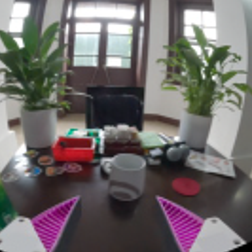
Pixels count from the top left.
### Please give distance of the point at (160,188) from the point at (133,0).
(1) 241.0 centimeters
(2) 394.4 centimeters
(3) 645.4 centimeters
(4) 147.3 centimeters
(2)

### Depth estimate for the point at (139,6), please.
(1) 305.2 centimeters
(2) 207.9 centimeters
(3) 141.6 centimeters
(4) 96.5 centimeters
(1)

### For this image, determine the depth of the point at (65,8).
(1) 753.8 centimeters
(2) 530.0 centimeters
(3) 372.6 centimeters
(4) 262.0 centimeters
(4)

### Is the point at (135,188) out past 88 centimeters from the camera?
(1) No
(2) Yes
(1)

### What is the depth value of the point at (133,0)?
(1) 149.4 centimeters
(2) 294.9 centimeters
(2)

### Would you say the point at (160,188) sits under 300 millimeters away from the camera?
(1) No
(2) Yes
(1)

